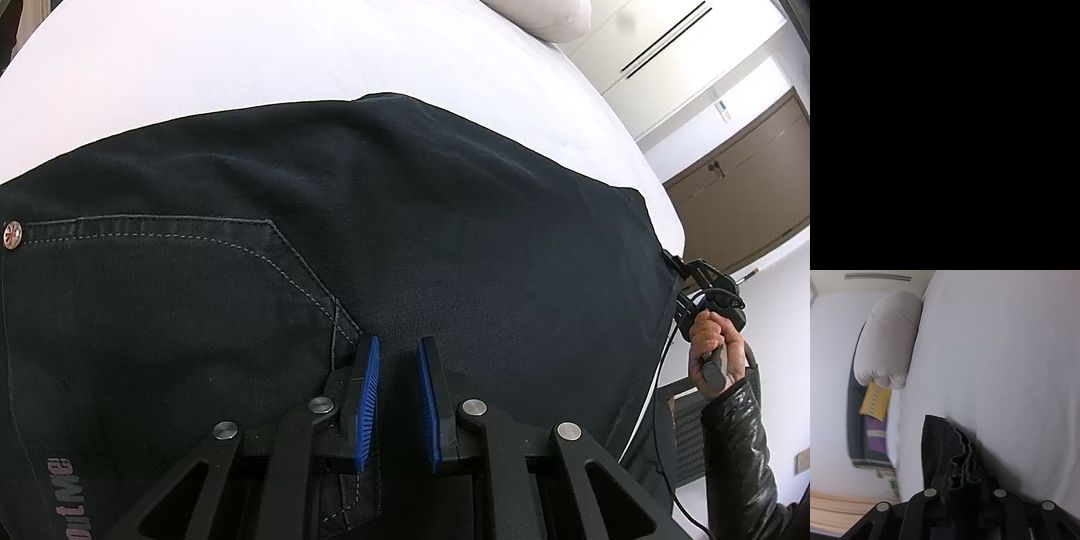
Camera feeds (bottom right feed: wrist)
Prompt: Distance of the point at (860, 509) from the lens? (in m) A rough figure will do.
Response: Looks like 1.4 metres.

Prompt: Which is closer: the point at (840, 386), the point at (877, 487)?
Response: The point at (840, 386) is closer.

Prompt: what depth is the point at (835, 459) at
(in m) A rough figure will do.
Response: Close to 1.6 metres.

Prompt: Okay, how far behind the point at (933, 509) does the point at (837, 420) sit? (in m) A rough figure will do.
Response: Around 1.5 metres, I think.

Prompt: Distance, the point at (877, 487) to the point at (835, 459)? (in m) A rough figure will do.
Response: That's roughly 0.7 metres.

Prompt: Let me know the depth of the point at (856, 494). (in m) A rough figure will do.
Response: About 1.7 metres from the camera.

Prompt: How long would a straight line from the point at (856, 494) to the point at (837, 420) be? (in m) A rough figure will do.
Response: Estimated: 1.0 metres.

